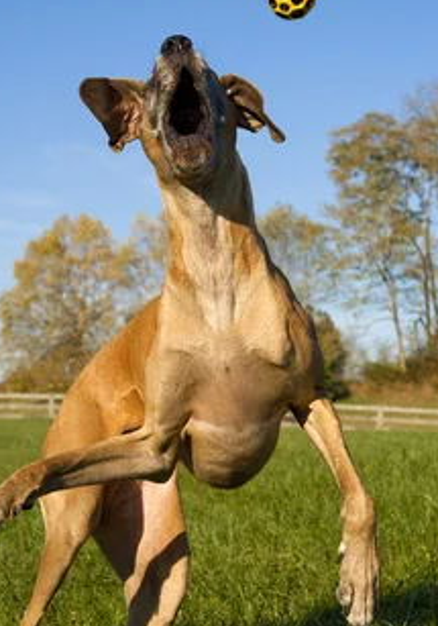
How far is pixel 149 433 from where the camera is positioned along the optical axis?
3.85 metres

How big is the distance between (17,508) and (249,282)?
1.16 m

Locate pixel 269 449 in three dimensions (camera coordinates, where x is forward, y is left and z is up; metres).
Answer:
(3.95, -0.19, -0.51)

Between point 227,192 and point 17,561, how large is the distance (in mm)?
3694

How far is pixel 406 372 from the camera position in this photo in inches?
1664

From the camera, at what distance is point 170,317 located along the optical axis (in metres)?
3.92

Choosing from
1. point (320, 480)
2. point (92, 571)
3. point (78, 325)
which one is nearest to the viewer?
point (92, 571)

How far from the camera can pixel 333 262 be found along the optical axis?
42.9 metres

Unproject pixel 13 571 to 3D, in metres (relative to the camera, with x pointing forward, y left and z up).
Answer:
(6.38, 1.25, -1.57)

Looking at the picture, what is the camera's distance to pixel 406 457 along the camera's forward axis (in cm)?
947

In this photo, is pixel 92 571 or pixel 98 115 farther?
pixel 92 571

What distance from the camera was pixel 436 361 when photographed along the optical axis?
137ft

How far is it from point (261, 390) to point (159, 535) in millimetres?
888

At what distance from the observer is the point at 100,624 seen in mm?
5110

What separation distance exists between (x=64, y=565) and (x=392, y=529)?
2420 millimetres

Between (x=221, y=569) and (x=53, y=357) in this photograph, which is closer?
(x=221, y=569)

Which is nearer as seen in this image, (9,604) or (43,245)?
(9,604)

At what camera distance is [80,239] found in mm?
53316

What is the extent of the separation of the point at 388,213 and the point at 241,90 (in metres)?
38.8

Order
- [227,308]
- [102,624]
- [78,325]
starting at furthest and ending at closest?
[78,325]
[102,624]
[227,308]

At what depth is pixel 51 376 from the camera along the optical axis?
52.3 metres

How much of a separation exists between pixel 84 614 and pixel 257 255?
7.68 feet

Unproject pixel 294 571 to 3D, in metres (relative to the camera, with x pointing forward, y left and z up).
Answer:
(5.58, -0.40, -1.37)
